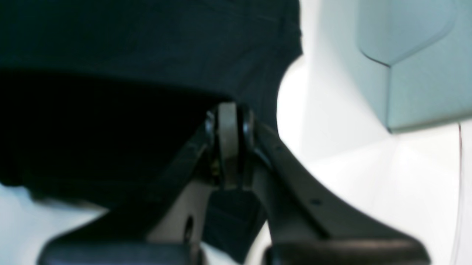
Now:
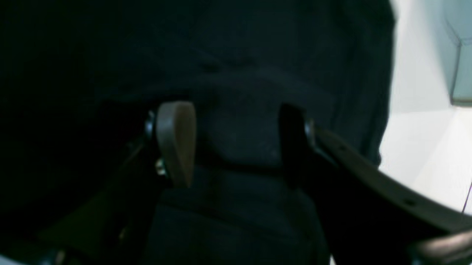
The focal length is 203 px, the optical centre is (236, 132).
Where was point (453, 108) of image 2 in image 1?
[393, 136]
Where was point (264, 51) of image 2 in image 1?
[157, 143]
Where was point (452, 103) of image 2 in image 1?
[390, 132]
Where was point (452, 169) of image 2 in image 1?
[418, 199]
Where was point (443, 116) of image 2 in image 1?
[385, 147]
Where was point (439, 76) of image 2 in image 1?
[367, 111]
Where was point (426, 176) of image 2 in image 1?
[385, 213]
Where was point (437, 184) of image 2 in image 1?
[404, 218]
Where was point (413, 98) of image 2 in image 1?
[341, 139]
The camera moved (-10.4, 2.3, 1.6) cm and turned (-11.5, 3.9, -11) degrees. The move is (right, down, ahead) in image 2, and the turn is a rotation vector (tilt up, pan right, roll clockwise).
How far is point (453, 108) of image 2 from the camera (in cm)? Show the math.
In image 1: (393, 136)
Lens distortion: small
Without the rotation = (393, 136) rotated by (11.5, -3.9, 11) degrees = (373, 123)
Disparity in x = 373 - 453 = -80 px
Pixels from centre = 373 - 236 = 137 px
Depth = (focal length * move right - pixels from centre * move ahead) / disparity = (203 * (-10.4) - 137 * 1.6) / (-80) = (-2111.2 - 219.2) / (-80) = -2330.4 / (-80) = 29.1 cm
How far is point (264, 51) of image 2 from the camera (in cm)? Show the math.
In image 1: (157, 143)
Lens distortion: small
Without the rotation = (157, 143) rotated by (11.5, -3.9, 11) degrees = (142, 84)
Disparity in x = 142 - 264 = -122 px
Pixels from centre = 142 - 236 = -94 px
Depth = (focal length * move right - pixels from centre * move ahead) / disparity = (203 * (-10.4) - (-94) * 1.6) / (-122) = (-2111.2 - (-150.4)) / (-122) = -1960.8 / (-122) = 16.1 cm
